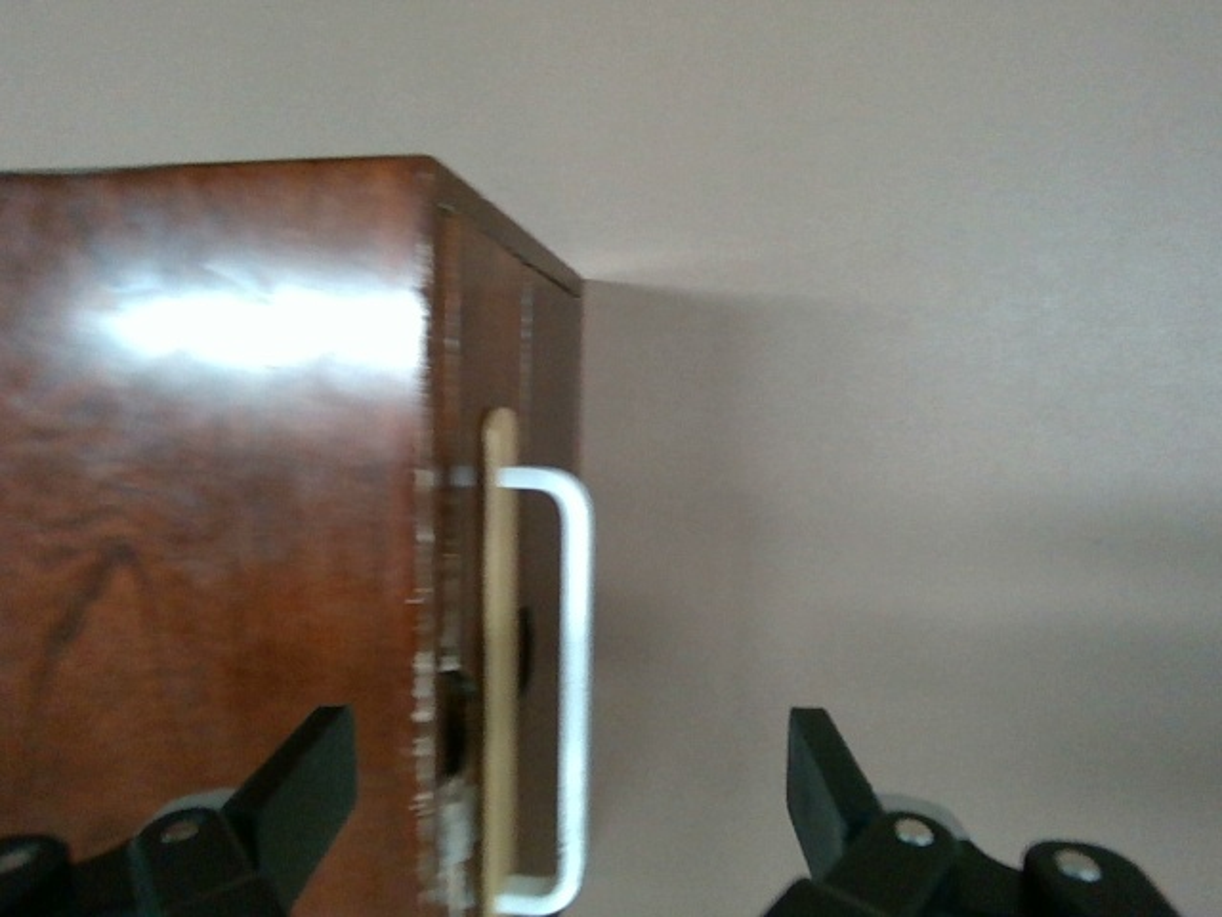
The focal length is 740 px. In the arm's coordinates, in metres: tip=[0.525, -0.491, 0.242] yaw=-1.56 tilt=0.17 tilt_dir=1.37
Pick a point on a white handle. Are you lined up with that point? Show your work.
White handle: pixel (524, 889)
Spot straight below the gripper: (672, 553)
Offset right in the picture ≈ -0.041 m
Offset up in the picture ≈ -0.096 m
Picture right, in the arm's axes = (cos(yaw), sin(yaw)) = (cos(-1.56), sin(-1.56)) = (0.011, -1.000)
Picture up, in the arm's axes = (-sin(yaw), cos(yaw)) = (1.000, 0.011)
Move = offset right * picture right + offset up * picture up = -0.041 * (0.011, -1.000) + (-0.096) * (1.000, 0.011) = (-0.096, 0.040) m
New position = tip + move = (0.525, -0.491) + (-0.096, 0.040) = (0.429, -0.451) m
Distance to move = sqrt((-0.096)^2 + 0.040^2) = 0.104 m
Lined up (within 0.02 m)? 0.104 >= 0.02, so no
